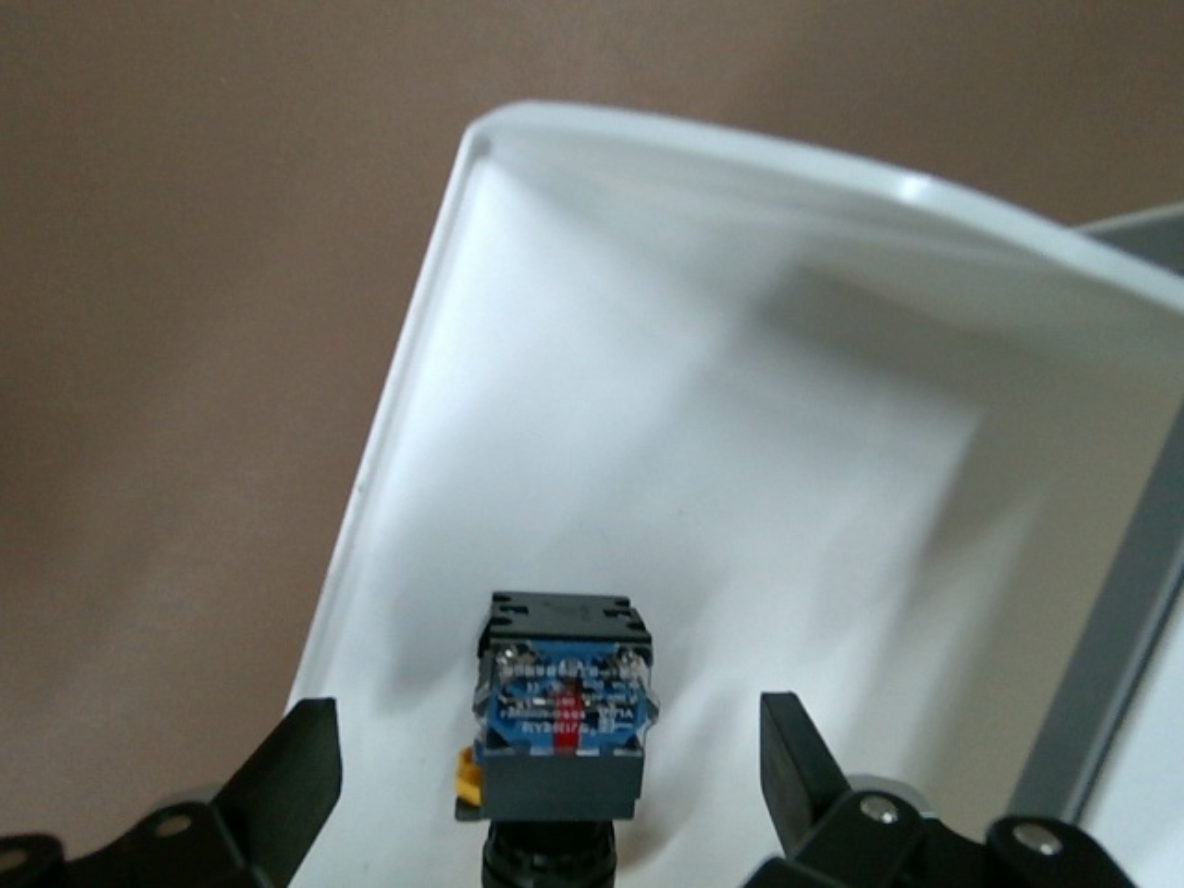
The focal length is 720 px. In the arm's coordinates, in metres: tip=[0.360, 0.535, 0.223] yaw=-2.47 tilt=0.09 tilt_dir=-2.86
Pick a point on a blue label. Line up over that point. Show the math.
Blue label: at (565, 713)
Spot straight below the gripper: (549, 707)
Offset right in the picture: about 0.002 m
Offset up in the picture: about 0.010 m
Picture right, in the arm's axes = (cos(yaw), sin(yaw)) = (cos(-2.47), sin(-2.47)) = (-0.783, -0.622)
Picture up, in the arm's axes = (-sin(yaw), cos(yaw)) = (0.622, -0.783)
Move = offset right * picture right + offset up * picture up = 0.002 * (-0.783, -0.622) + 0.010 * (0.622, -0.783) = (0.005, -0.009) m
Target = tip + move = (0.360, 0.535) + (0.005, -0.009) = (0.365, 0.526) m
Length of the move = sqrt(0.005^2 + (-0.009)^2) = 0.010 m
Lined up before moving (within 0.02 m)? 0.010 < 0.02, so yes
